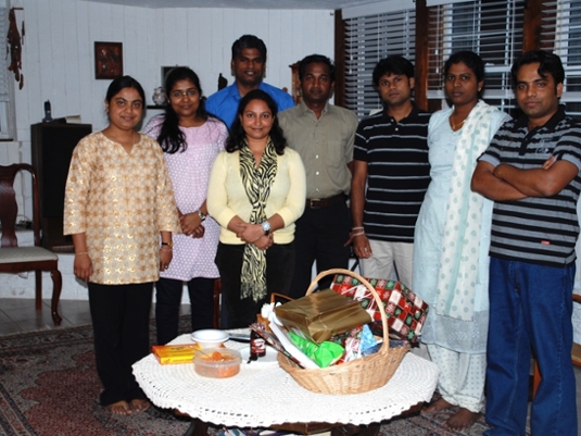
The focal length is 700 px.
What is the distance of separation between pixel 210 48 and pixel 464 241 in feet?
11.4

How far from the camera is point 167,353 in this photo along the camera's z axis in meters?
2.29

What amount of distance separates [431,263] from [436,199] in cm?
28

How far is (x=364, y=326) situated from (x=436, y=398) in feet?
4.75

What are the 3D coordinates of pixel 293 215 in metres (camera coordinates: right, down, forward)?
(0.01, -0.01, 3.02)

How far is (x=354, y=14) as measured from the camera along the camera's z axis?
17.7 ft

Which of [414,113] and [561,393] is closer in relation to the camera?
[561,393]

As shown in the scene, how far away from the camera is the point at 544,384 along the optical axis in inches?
102

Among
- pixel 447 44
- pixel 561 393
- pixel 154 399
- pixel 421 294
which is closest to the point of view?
pixel 154 399

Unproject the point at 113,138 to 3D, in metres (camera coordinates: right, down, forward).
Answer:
(-0.75, -0.34, 2.97)

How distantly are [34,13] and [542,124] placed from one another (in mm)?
4318

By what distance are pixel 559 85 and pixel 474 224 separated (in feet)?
2.11

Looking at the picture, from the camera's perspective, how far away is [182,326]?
15.2 feet

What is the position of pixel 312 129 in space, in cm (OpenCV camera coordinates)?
(11, -44, 346)

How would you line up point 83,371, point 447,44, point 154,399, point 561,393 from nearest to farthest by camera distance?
point 154,399 < point 561,393 < point 83,371 < point 447,44

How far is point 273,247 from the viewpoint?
3.06 meters

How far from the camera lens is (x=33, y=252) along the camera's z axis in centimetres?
476

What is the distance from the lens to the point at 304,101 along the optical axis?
3496 millimetres

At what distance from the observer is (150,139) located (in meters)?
3.06

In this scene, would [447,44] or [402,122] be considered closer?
[402,122]

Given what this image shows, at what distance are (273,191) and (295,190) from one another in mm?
106

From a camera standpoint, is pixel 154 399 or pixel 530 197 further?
pixel 530 197

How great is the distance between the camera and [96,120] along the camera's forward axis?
581cm
